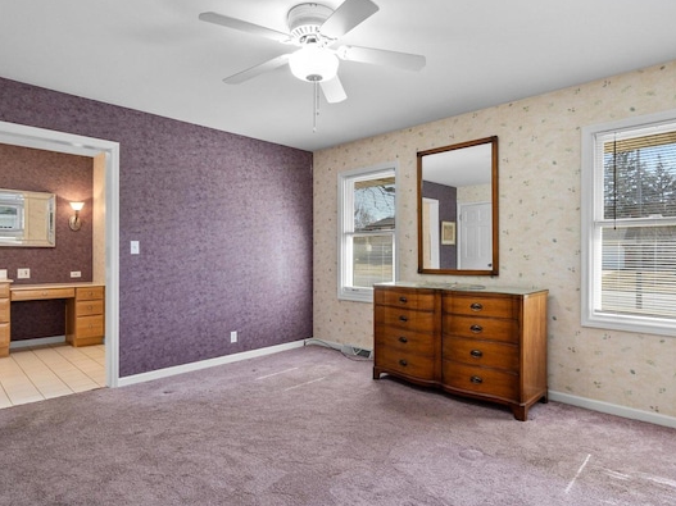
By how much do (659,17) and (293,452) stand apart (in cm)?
315

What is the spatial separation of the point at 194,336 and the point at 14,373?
1.70 meters

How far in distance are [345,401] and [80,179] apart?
15.8 ft

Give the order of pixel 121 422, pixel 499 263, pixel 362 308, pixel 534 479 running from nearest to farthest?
pixel 534 479
pixel 121 422
pixel 499 263
pixel 362 308

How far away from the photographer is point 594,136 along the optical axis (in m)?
3.11

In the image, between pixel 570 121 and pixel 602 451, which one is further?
pixel 570 121

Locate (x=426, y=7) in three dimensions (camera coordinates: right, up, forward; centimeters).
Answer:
(46, 128, 222)

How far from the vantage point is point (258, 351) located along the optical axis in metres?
4.90

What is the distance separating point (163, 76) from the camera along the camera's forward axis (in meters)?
3.20

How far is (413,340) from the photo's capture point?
364 cm

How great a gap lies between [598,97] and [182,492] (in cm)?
364

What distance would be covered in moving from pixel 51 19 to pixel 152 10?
587 millimetres

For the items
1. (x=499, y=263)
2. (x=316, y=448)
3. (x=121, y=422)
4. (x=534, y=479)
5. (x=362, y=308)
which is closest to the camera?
(x=534, y=479)

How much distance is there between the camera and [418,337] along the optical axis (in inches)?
142

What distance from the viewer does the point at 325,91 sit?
9.03ft

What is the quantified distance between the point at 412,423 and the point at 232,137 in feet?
11.0

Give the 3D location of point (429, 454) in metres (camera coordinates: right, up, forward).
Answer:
(0.53, -1.16, 2.50)

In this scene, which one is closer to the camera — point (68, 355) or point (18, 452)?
point (18, 452)

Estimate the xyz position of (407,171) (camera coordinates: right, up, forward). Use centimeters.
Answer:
(72, 84, 441)

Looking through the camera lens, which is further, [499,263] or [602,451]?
[499,263]

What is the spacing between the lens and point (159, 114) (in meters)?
4.09

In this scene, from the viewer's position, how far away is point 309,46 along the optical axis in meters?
2.26

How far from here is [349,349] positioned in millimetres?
4955
